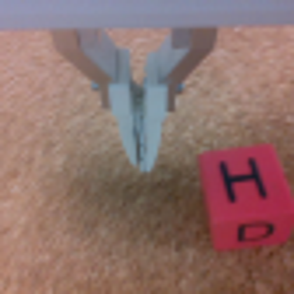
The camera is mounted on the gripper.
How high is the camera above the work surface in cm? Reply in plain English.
The camera is at 17.9 centimetres.

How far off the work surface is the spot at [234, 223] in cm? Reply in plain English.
It's 3.0 centimetres up.

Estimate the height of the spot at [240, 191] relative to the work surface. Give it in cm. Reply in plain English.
Its height is 3.3 centimetres.

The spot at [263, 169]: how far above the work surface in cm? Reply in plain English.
It's 3.3 centimetres up.

